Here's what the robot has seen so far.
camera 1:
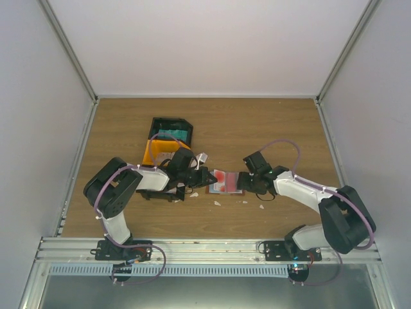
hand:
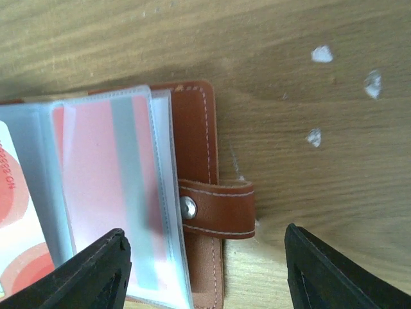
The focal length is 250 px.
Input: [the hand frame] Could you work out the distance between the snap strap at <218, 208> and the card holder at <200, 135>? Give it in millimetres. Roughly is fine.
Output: 30 mm
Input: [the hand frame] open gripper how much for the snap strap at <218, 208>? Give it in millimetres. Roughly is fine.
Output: 29 mm
